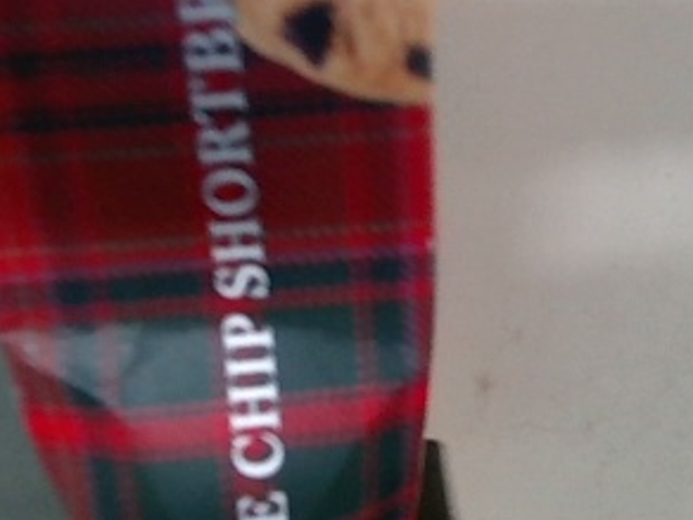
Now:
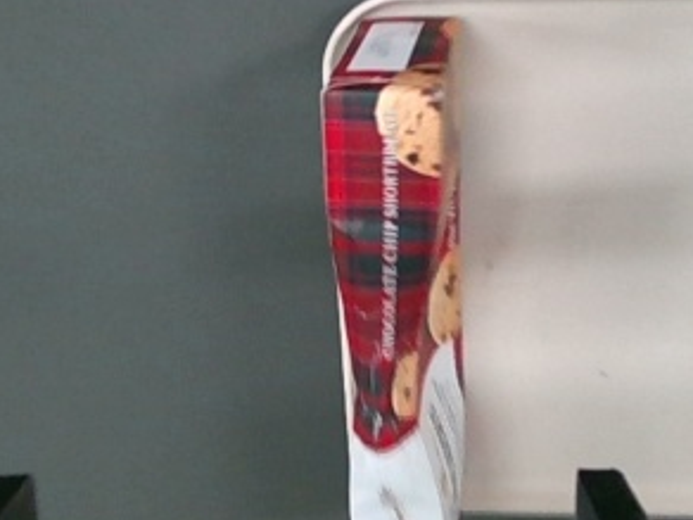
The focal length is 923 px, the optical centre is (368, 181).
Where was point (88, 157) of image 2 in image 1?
out of view
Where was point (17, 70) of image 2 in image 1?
out of view
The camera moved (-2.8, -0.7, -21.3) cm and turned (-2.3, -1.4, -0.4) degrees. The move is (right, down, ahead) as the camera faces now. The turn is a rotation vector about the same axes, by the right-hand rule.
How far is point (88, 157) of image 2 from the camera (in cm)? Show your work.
Same point in image 1: out of view, so can't triangulate
Estimated depth ≈ 38.4 cm
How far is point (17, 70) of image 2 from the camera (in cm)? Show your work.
Same point in image 1: out of view, so can't triangulate
Estimated depth ≈ 37.1 cm
